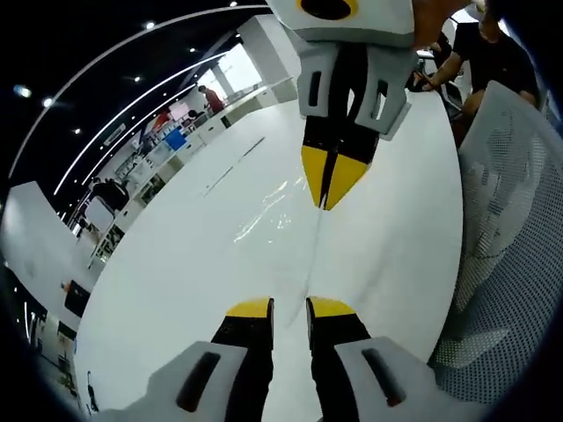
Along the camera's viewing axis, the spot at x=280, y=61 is 345.6 cm out.
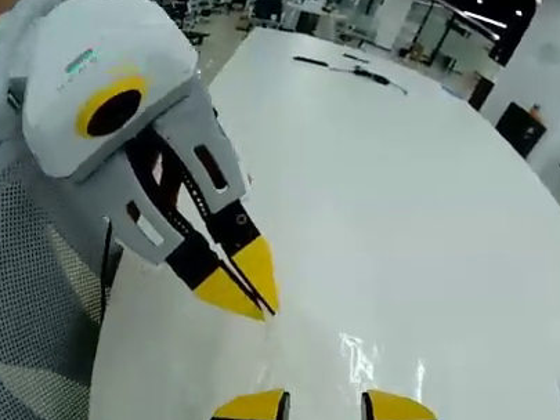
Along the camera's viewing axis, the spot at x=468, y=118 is 101.2 cm out.
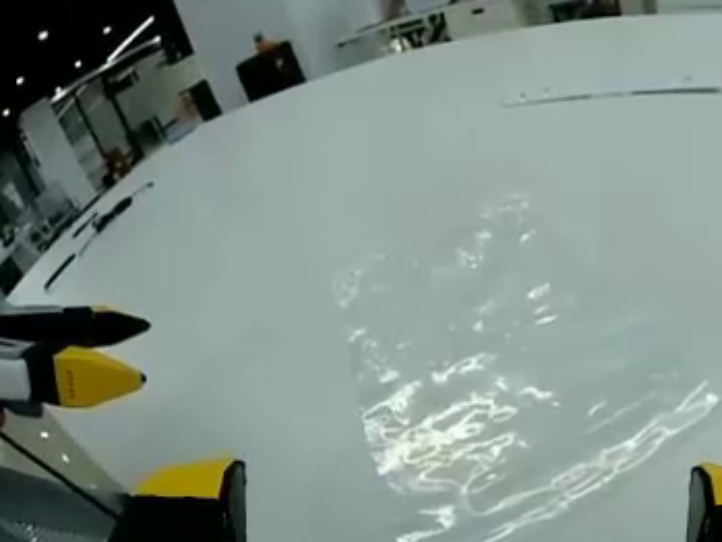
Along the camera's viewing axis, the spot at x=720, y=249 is 21.2 cm out.
